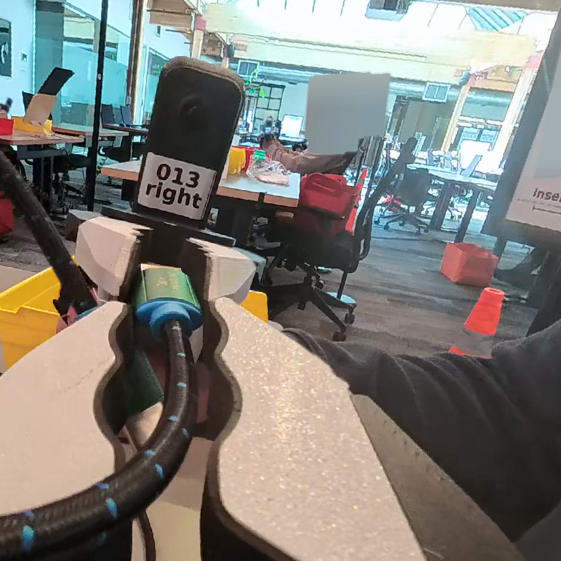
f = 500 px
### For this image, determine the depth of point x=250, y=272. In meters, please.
0.191

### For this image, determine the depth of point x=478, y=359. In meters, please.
0.414

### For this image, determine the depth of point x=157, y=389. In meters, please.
0.130

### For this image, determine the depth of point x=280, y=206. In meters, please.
1.972

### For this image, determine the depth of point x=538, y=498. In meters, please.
0.364

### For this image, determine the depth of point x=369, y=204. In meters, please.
2.735

